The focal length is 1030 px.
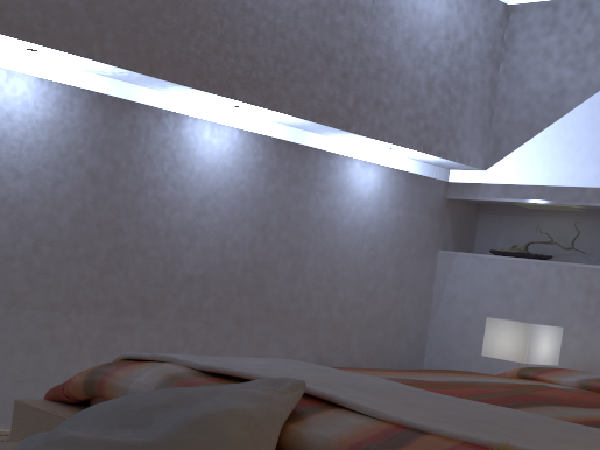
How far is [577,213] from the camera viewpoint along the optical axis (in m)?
5.19

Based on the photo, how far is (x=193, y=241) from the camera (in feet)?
13.9

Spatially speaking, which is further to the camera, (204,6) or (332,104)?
(332,104)

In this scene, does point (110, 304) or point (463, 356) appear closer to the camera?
point (110, 304)

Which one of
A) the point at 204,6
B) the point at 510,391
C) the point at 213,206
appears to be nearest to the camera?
the point at 510,391

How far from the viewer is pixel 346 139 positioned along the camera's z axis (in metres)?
4.75

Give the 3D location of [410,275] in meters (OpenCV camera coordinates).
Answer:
(0.56, 0.26, 5.23)

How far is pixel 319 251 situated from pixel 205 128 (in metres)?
0.87

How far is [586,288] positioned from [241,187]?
167 cm

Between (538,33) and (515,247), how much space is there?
1051 mm

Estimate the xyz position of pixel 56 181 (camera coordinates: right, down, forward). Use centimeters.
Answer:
(-89, -16, 376)

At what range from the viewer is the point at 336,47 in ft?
14.5

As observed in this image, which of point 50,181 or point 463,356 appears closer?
point 50,181

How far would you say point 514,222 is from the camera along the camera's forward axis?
17.8ft

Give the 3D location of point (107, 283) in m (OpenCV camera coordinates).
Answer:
(-0.74, 0.23, 3.94)

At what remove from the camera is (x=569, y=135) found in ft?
16.2

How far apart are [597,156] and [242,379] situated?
300cm

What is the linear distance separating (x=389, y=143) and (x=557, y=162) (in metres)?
0.85

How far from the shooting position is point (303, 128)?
4.59m

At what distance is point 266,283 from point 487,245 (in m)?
1.53

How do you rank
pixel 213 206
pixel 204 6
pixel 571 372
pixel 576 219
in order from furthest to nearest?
pixel 576 219
pixel 213 206
pixel 204 6
pixel 571 372

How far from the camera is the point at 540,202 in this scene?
499cm

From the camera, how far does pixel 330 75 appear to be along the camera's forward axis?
4407 millimetres
